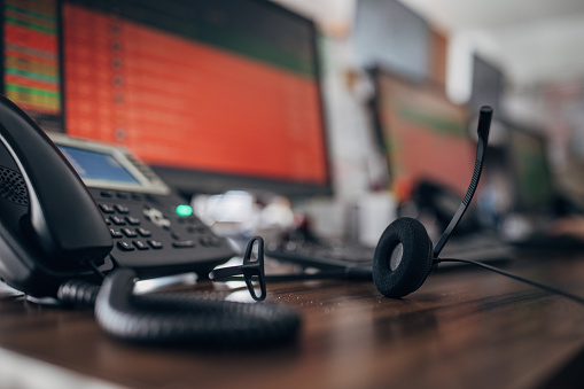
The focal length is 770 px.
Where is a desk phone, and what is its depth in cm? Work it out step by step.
Position in the image: (142, 214)
Edges: (51, 133), (207, 273)
Size in the image = √((207 − 51)² + (273 − 133)²) = 210 px
Physical size ≈ 19.8 cm
Distance = focal length × physical size / size in the image = 770 × 19.8 / 210 = 72.6 cm
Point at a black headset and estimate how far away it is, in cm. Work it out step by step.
Position in the image: (413, 238)
Edges: (381, 293), (491, 109)
Size in the image = √((491 − 381)² + (293 − 109)²) = 214 px
Physical size ≈ 18.1 cm
Distance = focal length × physical size / size in the image = 770 × 18.1 / 214 = 65.1 cm
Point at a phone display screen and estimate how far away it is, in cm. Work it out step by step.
Position in the image: (96, 165)
Edges: (59, 148), (139, 181)
Size in the image = √((139 − 59)² + (181 − 148)²) = 87 px
Physical size ≈ 8.3 cm
Distance = focal length × physical size / size in the image = 770 × 8.3 / 87 = 73.5 cm
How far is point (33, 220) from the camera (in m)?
0.598
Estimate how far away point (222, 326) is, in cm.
48.4
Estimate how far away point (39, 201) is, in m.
0.594
